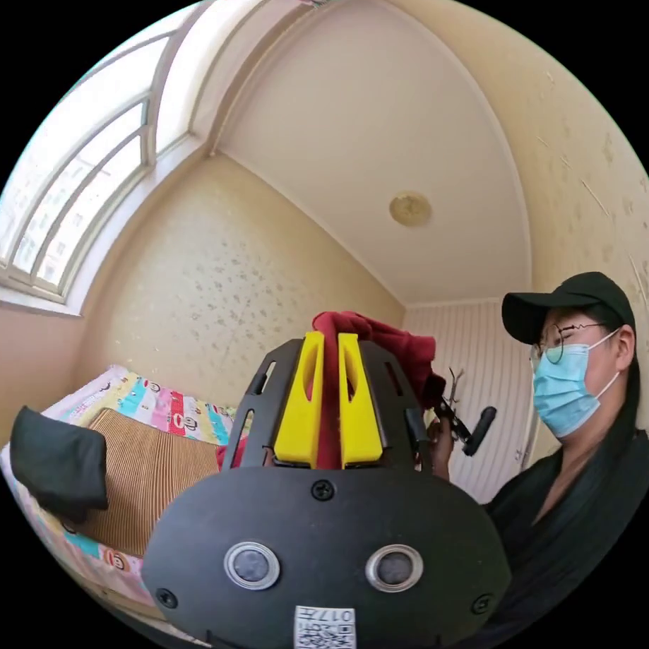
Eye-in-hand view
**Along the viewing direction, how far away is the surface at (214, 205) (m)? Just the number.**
2.36

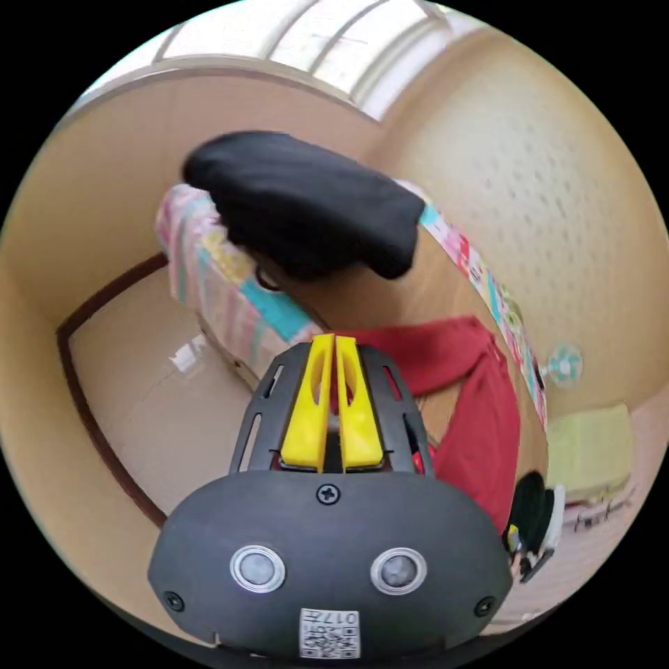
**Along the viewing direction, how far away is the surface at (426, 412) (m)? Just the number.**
0.50

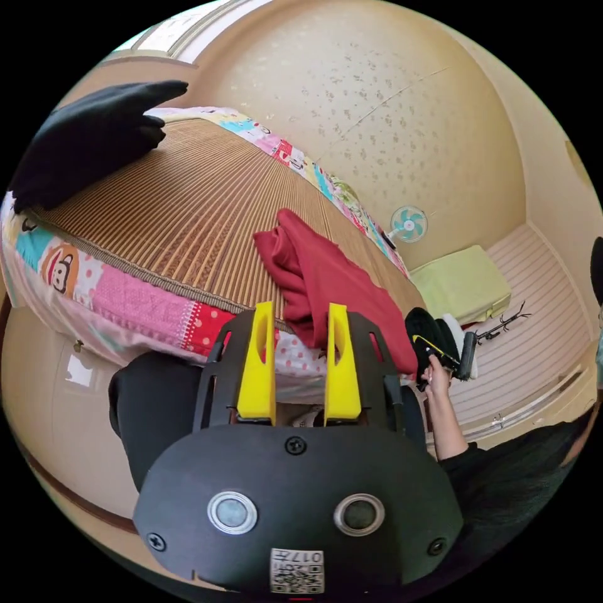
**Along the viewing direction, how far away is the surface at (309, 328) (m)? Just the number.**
0.35

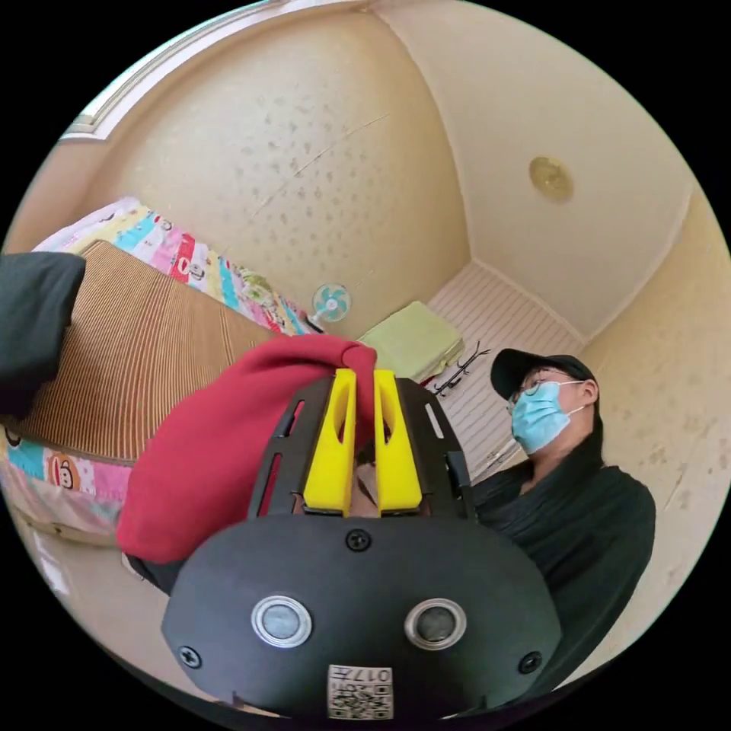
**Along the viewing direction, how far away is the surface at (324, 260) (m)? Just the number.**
2.34

